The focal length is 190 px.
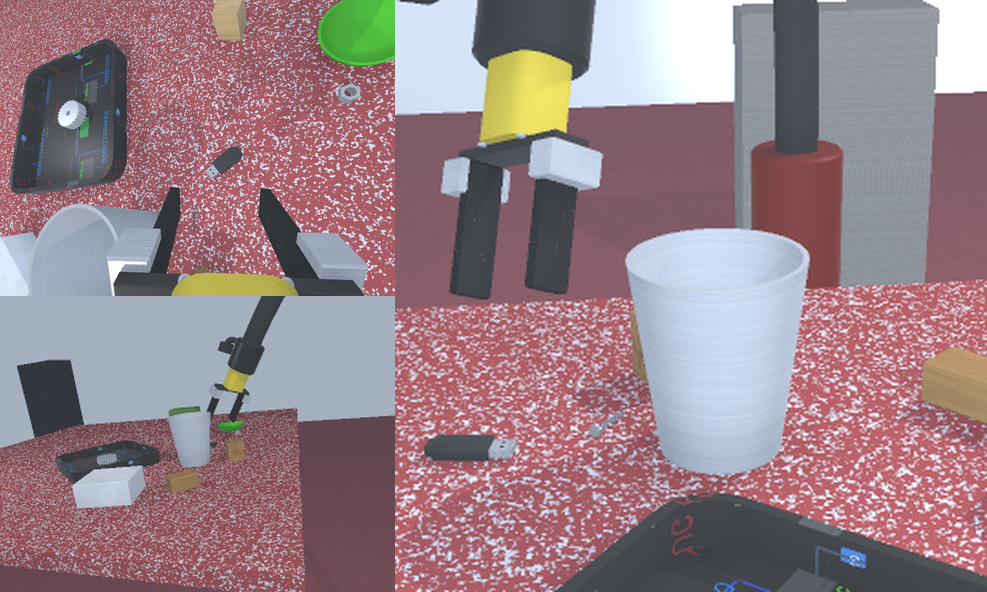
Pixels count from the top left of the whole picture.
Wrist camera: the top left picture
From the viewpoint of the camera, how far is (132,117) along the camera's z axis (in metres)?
0.291

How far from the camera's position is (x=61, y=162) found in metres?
0.314

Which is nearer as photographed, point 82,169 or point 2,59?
point 82,169

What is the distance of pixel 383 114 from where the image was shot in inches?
7.48

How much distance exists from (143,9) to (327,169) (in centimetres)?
37.5

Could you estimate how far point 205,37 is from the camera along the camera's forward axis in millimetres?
280

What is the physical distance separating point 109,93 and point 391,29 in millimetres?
363

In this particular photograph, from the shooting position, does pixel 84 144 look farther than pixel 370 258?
Yes

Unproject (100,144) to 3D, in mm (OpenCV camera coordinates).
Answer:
(-148, -5, 295)

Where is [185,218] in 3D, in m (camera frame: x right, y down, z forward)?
(-0.014, 0.084, 0.231)

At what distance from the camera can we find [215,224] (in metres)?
0.218

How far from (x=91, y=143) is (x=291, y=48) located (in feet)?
1.017

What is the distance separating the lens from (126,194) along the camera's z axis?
0.867ft

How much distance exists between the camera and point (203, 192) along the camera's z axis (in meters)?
0.231

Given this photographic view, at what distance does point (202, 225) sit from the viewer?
0.222m

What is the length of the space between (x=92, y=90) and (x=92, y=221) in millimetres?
230

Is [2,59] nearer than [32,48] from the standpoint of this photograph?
No

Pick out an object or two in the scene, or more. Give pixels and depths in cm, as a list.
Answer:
- bowl [359,32]: 21.0 cm
- block [229,19]: 23.2 cm
- nut [351,89]: 20.0 cm
- cup [80,249]: 19.1 cm
- tray [82,145]: 30.7 cm
- gear [72,114]: 31.0 cm
